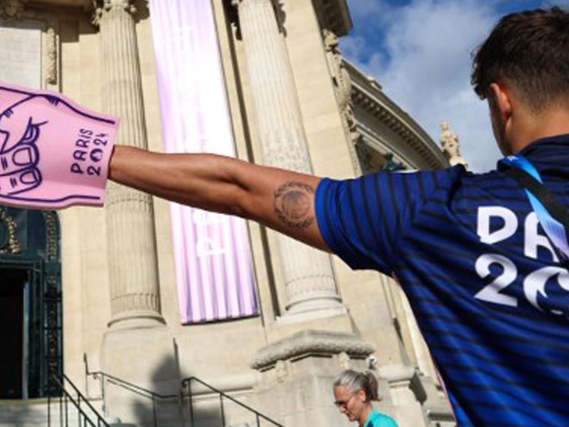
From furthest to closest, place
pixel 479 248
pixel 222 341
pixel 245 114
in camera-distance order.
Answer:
pixel 245 114, pixel 222 341, pixel 479 248

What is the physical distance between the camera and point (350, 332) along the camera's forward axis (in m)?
13.4

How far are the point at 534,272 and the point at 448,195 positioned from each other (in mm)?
185

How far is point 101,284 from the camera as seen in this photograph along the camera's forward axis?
15.2m

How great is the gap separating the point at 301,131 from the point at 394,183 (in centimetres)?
1470

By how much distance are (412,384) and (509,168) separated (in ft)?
42.2

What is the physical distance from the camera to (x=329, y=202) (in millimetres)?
1447

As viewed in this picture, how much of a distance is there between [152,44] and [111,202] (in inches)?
177

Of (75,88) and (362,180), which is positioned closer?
(362,180)

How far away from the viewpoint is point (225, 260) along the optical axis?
14.5 metres

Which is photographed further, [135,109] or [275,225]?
[135,109]

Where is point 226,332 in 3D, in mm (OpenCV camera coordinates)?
(-1205, 2256, 14227)

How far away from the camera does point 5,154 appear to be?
1673 millimetres

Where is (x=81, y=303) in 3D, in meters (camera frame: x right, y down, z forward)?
(-4.37, 1.95, 15.11)

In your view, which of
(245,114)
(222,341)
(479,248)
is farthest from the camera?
(245,114)

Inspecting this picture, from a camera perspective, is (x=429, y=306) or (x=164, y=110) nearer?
(x=429, y=306)

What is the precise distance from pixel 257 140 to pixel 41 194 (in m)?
15.0

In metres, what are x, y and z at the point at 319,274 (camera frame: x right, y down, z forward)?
(0.56, 1.09, 14.13)

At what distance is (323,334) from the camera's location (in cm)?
1211

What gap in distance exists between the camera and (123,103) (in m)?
15.8

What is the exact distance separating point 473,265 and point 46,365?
47.4ft

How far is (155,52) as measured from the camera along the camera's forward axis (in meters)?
16.3

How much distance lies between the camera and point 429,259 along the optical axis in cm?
135
